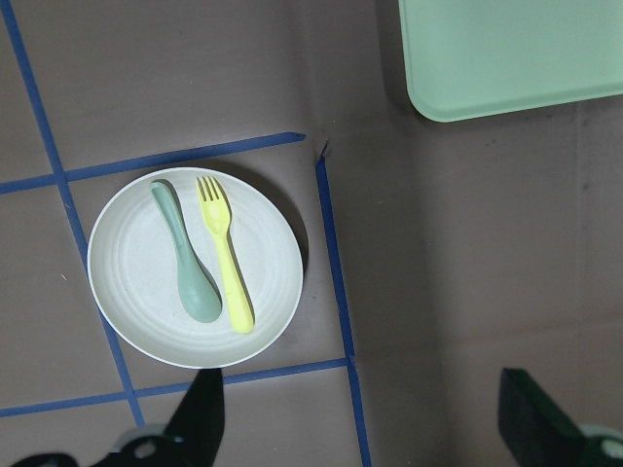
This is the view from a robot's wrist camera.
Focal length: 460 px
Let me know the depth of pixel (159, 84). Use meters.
Approximately 0.40 m.
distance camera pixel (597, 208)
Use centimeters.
Close to 44 cm.
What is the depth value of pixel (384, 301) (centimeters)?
46 cm from the camera.
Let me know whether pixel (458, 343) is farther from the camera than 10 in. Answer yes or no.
Yes.
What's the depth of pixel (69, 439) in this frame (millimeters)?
Around 501 mm.
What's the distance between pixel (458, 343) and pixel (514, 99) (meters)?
~0.25 m
